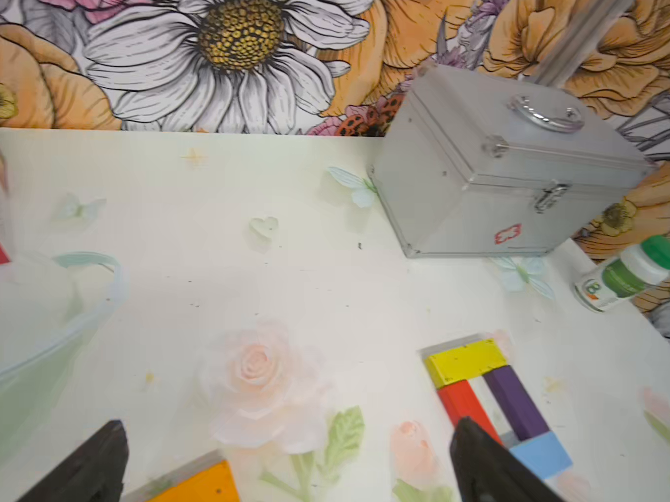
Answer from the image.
What is the separation between the fingertips and the yellow block at column 453, row 366? Give it in metres.
Answer: 0.293 meters
What's the approach distance from the fingertips to the purple block at column 529, row 425? Give it in metres.
Answer: 0.149 meters
Does the purple block at column 529, row 425 appear on the left or right relative to the tool tip?
Answer: right
